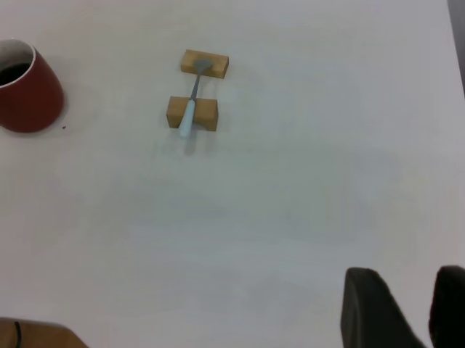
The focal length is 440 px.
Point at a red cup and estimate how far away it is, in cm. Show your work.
Position in the image: (33, 97)
Endpoints: (32, 46), (32, 131)
Apparent span = 131 - 46 = 85 px
Physical span ≈ 10.6 cm
Depth = focal length × physical span / apparent span = 440 × 10.6 / 85 = 54.9 cm
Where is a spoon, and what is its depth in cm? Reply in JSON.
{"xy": [200, 64], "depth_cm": 61.8}
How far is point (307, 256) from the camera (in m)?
0.489
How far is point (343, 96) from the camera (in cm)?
59.9
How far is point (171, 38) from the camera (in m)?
0.658
